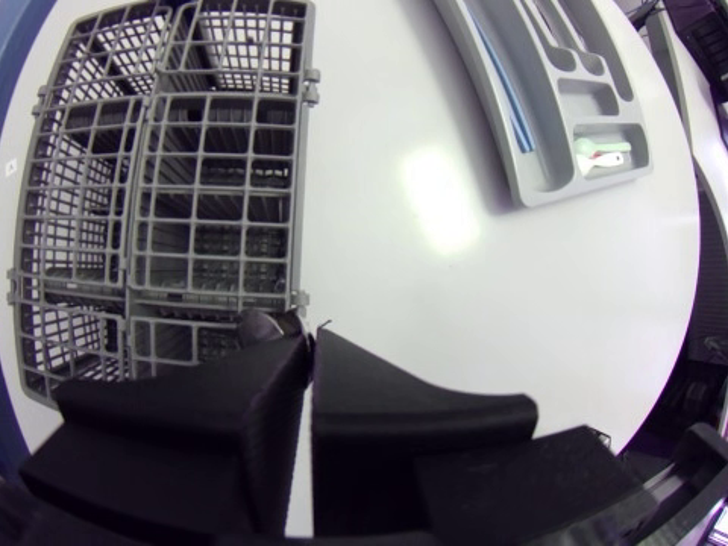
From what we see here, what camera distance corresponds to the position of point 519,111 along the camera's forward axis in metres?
0.29

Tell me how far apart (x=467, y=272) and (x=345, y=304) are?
4.30 inches

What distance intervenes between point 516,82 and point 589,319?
0.27 metres

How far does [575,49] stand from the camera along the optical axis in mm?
309

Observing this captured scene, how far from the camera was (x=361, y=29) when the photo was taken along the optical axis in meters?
0.26

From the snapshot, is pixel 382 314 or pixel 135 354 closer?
pixel 135 354

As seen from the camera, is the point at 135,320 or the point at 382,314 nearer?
the point at 135,320

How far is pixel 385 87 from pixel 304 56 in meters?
0.16

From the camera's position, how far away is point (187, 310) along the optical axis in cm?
12.6

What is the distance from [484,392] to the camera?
294 millimetres

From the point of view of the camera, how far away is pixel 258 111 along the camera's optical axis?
13.6 centimetres

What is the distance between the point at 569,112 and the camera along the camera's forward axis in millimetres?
310

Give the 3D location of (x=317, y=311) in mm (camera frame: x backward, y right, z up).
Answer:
(-258, -35, -30)

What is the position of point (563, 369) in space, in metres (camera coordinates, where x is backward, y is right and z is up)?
(-0.319, 0.218, -0.107)

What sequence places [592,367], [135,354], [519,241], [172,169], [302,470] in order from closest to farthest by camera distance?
[135,354] → [172,169] → [302,470] → [519,241] → [592,367]

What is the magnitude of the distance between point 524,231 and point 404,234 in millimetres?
124

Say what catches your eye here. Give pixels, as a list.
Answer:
- small grey handle (260, 322)

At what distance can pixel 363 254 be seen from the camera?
26.6 centimetres
